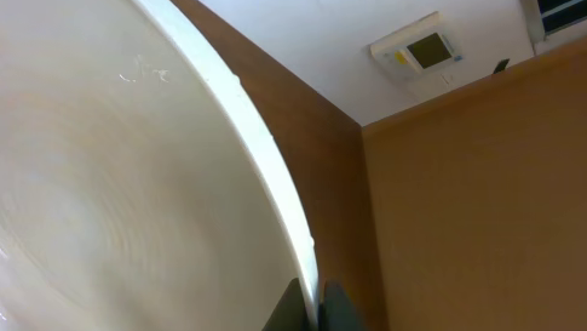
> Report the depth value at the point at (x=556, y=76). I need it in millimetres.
The camera sees the point at (x=556, y=76) at a depth of 656 millimeters.
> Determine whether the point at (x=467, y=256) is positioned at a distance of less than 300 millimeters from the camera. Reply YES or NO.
NO
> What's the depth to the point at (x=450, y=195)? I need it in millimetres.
From the lens, the point at (x=450, y=195) is about 707 millimeters away.
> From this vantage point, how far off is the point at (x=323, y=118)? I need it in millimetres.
Relative to the camera, the point at (x=323, y=118) sits at a depth of 757 millimeters.
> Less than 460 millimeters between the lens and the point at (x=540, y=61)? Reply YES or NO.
NO
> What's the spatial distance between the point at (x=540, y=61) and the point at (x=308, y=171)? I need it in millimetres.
The point at (x=540, y=61) and the point at (x=308, y=171) sit about 467 millimeters from each other.
